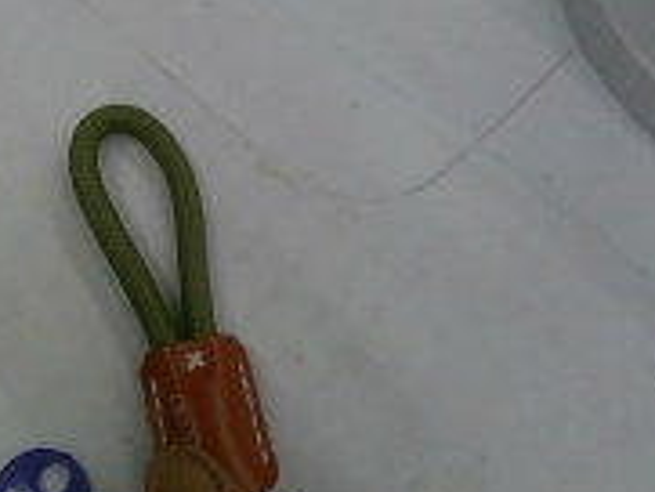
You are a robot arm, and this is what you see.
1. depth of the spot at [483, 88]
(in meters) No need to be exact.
About 0.21 meters
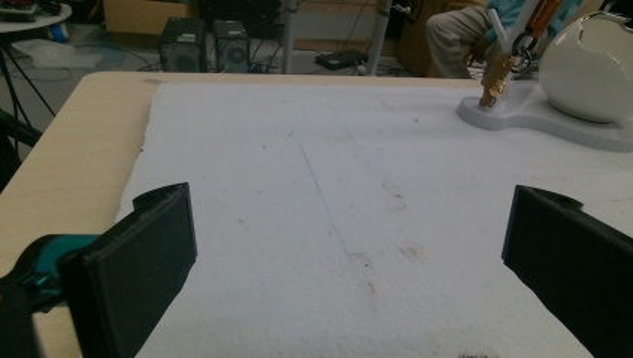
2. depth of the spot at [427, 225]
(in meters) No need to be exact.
About 0.23 meters
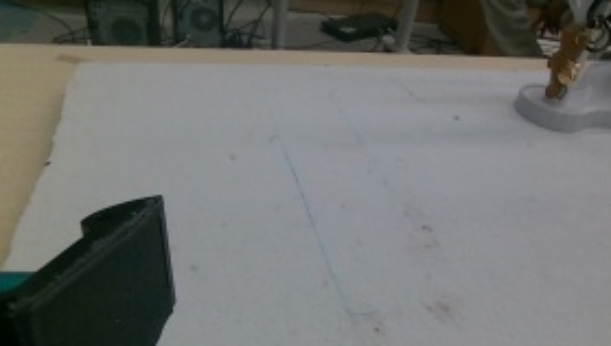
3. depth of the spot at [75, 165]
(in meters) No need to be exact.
About 0.27 meters
